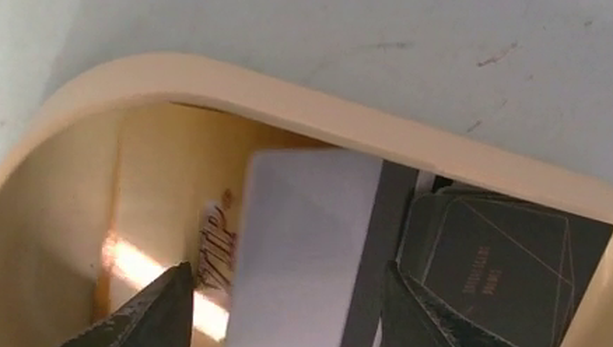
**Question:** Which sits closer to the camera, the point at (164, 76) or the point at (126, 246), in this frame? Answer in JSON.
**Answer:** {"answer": "point at (164, 76)"}

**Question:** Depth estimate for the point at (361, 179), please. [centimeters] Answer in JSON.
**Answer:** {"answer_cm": 14.6}

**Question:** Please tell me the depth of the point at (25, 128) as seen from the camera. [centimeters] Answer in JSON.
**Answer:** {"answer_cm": 14.4}

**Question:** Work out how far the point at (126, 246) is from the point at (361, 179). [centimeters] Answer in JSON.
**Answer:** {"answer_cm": 5.9}

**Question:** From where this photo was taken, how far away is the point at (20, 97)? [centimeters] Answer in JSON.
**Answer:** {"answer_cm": 14.1}

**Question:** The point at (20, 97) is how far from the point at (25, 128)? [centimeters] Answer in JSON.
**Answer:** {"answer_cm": 0.8}

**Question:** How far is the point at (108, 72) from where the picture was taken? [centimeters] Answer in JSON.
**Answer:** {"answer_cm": 13.2}

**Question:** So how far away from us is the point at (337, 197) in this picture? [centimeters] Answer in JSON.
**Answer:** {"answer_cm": 14.5}

